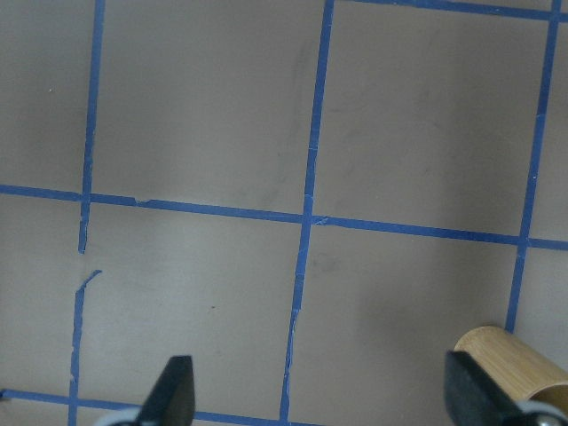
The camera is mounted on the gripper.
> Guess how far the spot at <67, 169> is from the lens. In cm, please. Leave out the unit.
45.5
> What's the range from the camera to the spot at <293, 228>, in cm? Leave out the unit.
45.4
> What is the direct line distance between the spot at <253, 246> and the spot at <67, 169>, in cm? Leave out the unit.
22.2
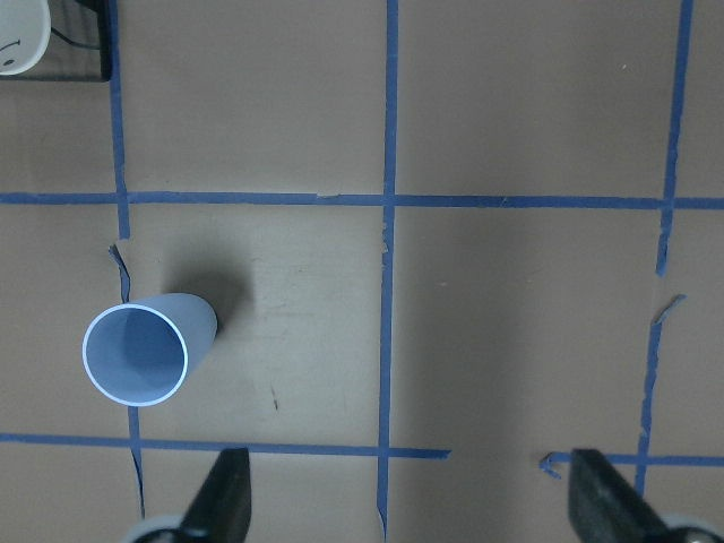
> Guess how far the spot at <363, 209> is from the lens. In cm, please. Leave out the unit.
46.4
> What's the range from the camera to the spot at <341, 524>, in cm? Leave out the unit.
51.2
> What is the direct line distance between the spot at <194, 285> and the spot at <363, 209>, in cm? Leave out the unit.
17.1
